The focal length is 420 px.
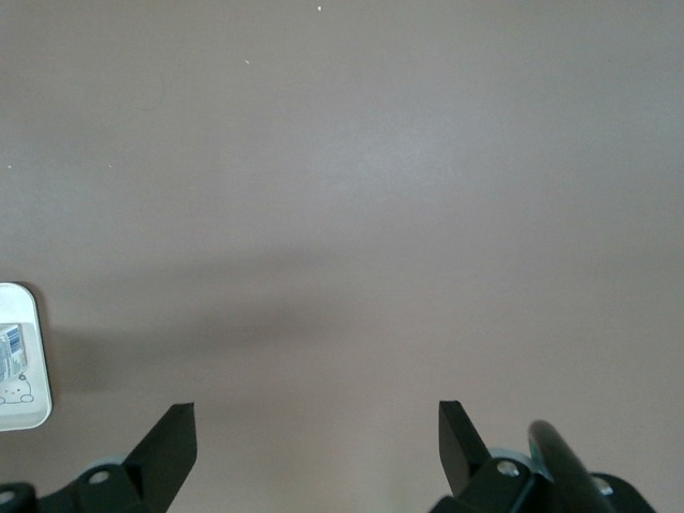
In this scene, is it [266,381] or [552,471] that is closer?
[552,471]

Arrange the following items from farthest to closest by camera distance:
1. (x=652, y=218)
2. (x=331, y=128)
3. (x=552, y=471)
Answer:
(x=652, y=218) → (x=331, y=128) → (x=552, y=471)

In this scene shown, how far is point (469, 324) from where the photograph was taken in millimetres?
634

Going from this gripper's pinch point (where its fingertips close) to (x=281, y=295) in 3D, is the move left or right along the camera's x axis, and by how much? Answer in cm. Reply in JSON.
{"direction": "left", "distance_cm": 8.3}

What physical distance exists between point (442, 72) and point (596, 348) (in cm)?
48.8

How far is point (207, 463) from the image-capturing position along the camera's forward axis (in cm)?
64.6

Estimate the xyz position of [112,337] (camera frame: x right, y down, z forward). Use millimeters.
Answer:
(-345, 118, 610)

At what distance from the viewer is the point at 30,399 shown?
0.607m

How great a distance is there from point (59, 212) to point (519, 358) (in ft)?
2.358

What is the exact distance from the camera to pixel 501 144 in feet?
1.964

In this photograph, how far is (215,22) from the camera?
55.9 cm

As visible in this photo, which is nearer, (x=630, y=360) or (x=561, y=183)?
(x=561, y=183)

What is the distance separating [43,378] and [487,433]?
0.685m

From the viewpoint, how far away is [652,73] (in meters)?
0.594

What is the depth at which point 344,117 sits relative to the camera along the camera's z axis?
58.3 cm

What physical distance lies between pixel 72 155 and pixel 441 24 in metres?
0.548

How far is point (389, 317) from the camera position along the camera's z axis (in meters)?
0.627

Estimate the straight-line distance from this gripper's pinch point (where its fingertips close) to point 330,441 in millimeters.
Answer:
539

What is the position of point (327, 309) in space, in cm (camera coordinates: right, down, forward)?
(-2.6, 7.7, 62.0)

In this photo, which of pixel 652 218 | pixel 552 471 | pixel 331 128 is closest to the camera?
pixel 552 471

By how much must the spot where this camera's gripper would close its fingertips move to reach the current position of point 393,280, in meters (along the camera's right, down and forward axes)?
(0.084, -0.026, 0.455)

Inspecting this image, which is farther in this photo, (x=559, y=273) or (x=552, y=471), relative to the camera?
(x=559, y=273)

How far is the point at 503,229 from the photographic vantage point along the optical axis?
0.616 m

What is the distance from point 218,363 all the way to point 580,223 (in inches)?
23.10

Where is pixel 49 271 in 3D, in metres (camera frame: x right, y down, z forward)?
(-0.427, 0.020, 0.593)

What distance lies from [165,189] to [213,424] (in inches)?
14.30

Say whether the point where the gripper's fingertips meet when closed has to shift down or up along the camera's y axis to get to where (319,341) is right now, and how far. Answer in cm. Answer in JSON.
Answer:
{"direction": "down", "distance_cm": 6.6}
